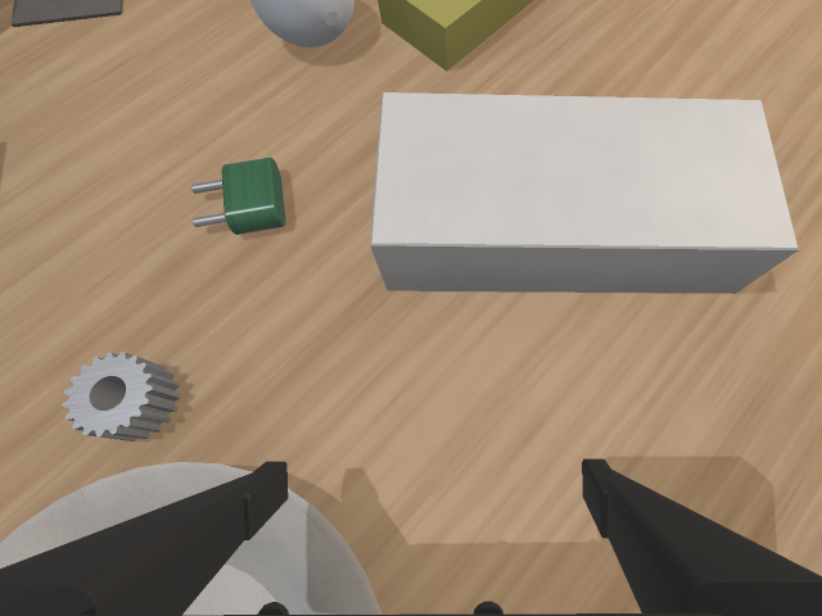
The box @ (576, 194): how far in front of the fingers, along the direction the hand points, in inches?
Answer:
Approximately 1.7 in
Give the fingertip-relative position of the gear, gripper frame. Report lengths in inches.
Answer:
Left by 5.4 in / up by 0.8 in / forward by 1.6 in
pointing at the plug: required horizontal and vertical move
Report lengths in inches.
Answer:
Left by 3.7 in / up by 4.1 in
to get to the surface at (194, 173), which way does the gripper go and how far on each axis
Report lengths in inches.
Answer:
Left by 5.2 in / up by 4.7 in / forward by 3.7 in
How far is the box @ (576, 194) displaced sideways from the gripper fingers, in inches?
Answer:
Right by 2.1 in
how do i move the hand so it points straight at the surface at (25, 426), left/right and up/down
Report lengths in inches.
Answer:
Left by 7.0 in / up by 0.1 in
